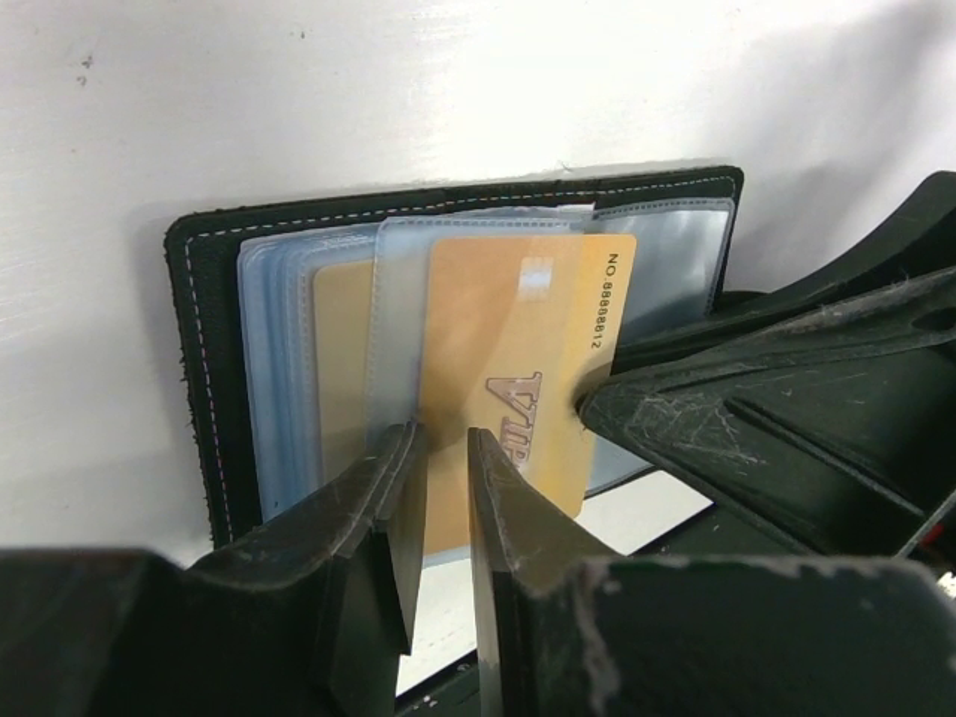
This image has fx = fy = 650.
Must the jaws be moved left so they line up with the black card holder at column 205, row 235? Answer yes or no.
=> Yes.
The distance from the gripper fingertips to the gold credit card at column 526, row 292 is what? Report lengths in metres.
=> About 0.039 metres.
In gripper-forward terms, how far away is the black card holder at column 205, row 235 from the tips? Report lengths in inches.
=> About 0.5 inches.
